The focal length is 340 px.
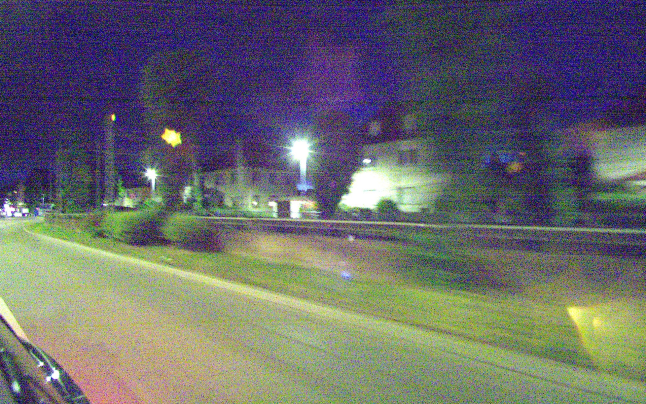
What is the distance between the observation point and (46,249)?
1240 cm

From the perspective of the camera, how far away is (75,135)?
21298 mm

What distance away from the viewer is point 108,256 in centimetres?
1001

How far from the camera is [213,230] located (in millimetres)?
9870

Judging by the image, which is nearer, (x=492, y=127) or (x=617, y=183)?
(x=492, y=127)

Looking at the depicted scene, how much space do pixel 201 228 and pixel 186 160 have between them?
3223mm

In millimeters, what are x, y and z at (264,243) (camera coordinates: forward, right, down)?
(8247, -1310, 1020)

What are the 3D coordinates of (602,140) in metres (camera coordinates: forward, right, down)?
(18.28, 15.51, -3.21)

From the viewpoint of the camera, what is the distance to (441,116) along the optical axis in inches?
207

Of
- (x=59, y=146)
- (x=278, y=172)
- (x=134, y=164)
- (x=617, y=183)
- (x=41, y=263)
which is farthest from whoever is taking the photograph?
(x=278, y=172)

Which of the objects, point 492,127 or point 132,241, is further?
point 132,241

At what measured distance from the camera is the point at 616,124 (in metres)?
17.5

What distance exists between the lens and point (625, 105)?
18.5 meters

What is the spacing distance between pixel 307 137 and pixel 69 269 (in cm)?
1256

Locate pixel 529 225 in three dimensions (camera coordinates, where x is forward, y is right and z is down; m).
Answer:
(4.56, 2.88, 0.33)

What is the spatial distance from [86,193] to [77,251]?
1228cm

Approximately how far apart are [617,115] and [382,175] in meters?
14.4

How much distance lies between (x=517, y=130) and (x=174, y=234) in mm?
8535

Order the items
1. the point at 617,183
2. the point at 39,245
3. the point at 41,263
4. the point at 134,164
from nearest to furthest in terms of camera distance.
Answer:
the point at 41,263
the point at 39,245
the point at 617,183
the point at 134,164

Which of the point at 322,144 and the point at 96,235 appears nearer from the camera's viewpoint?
the point at 96,235

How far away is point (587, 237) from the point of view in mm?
10805

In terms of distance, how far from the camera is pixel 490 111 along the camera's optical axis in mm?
5024

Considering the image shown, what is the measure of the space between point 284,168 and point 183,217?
34.1 metres
